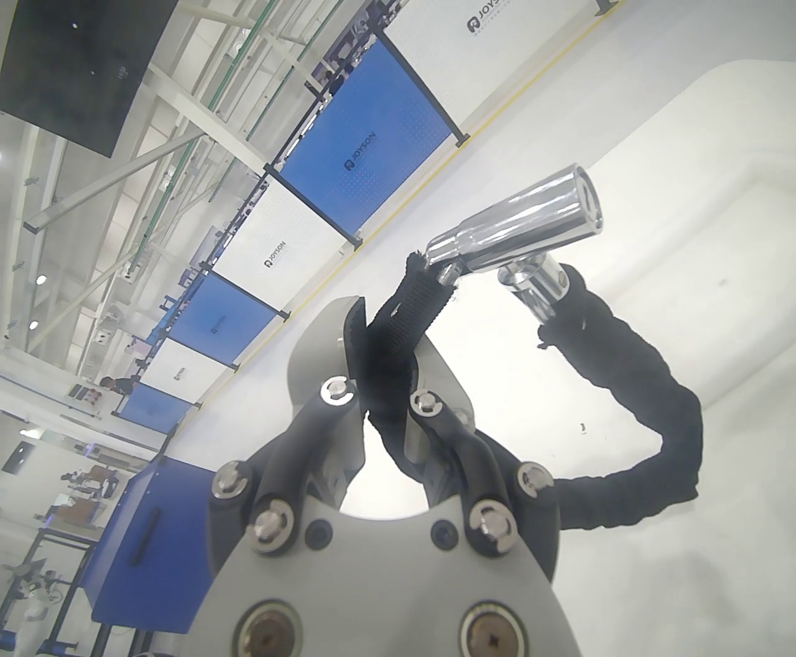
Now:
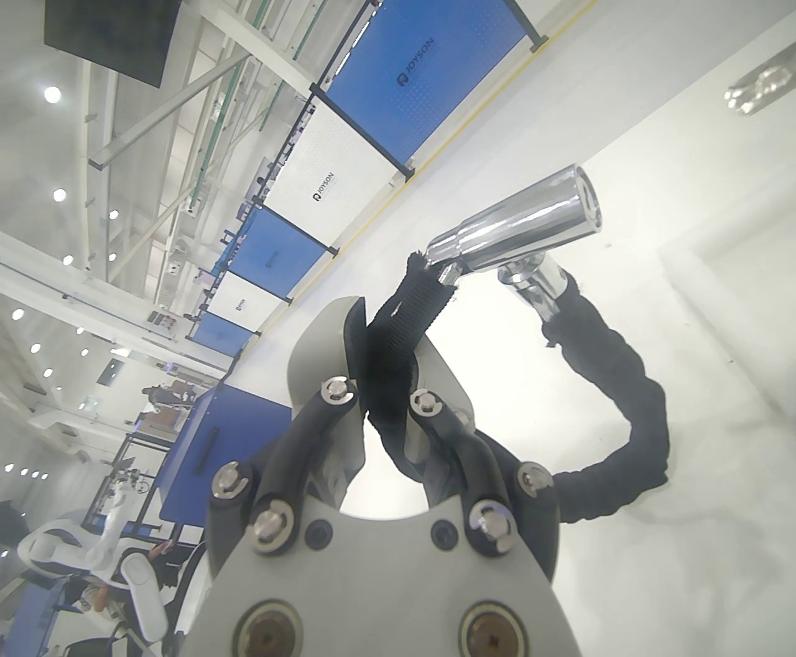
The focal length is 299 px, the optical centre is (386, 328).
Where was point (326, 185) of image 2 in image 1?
[278, 252]
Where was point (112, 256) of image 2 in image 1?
[33, 324]
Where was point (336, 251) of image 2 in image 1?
[287, 315]
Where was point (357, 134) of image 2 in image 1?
[308, 208]
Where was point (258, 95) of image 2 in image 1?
[209, 170]
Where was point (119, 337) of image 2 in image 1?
[33, 415]
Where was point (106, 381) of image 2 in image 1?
[13, 468]
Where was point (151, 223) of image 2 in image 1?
[82, 289]
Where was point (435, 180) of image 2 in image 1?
[382, 248]
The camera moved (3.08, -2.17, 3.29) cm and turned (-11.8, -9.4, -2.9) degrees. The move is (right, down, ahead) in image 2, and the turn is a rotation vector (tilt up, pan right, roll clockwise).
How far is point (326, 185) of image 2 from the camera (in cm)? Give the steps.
Same point in image 1: (278, 252)
Lens distortion: small
Corrected for the turn = (278, 252) rotated by (11.8, 9.4, 2.9) degrees = (330, 182)
Parallax in x = 330 - 326 = 4 px, too small to triangulate
Depth ≈ 331.2 cm
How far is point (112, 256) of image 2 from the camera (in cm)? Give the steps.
Same point in image 1: (33, 324)
Lens distortion: too large to triangulate
Depth ≈ 506.1 cm
